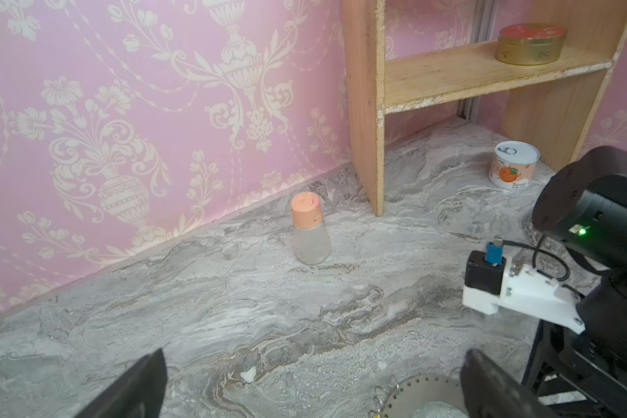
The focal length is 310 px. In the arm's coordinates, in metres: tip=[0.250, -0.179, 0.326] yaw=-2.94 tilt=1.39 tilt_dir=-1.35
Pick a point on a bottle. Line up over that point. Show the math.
Bottle: pixel (311, 241)
Spot straight below the gripper: below the picture
Error right in the picture: about -0.024 m
Error up in the picture: about 0.315 m
Picture right, in the arm's axes = (cos(yaw), sin(yaw)) = (cos(-2.94), sin(-2.94)) = (-0.980, -0.200)
Picture up, in the arm's axes = (-sin(yaw), cos(yaw)) = (0.200, -0.980)
Move = error right * picture right + error up * picture up = -0.024 * (-0.980, -0.200) + 0.315 * (0.200, -0.980) = (0.087, -0.304) m
Goal = tip + move = (0.250, -0.179) + (0.087, -0.304) = (0.337, -0.483) m
Length of the move = sqrt(0.087^2 + (-0.304)^2) = 0.316 m
Lined up before moving (within 0.02 m)? 0.316 >= 0.02, so no
